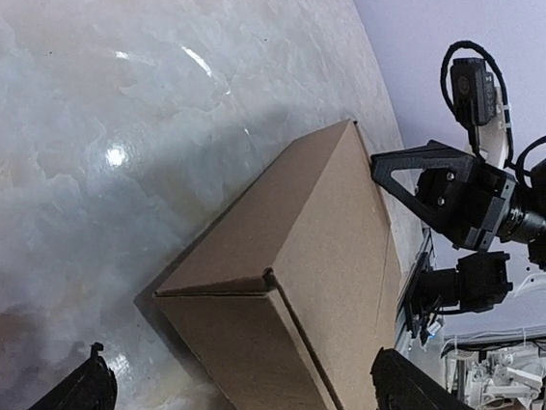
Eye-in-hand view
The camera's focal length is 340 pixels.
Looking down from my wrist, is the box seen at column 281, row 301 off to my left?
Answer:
No.
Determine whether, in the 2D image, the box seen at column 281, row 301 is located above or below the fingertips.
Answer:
Above.
